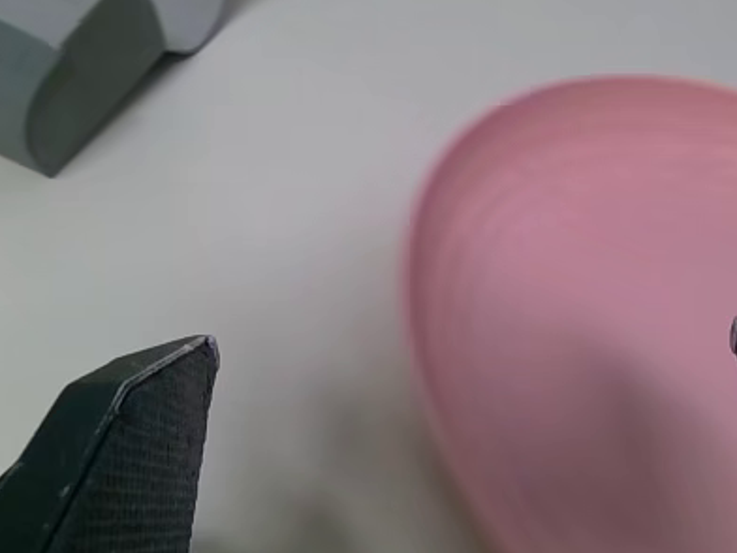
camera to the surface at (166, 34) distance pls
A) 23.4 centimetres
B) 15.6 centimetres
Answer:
A)
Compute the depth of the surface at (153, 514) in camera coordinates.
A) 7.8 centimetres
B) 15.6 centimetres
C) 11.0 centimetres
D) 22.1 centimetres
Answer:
A)
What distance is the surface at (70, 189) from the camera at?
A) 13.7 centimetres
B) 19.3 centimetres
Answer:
B)
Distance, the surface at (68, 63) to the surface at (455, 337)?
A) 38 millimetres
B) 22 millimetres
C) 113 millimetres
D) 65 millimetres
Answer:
C)
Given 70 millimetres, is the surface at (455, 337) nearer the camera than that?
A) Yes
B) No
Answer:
B)
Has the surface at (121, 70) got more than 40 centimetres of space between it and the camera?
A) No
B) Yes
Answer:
A)
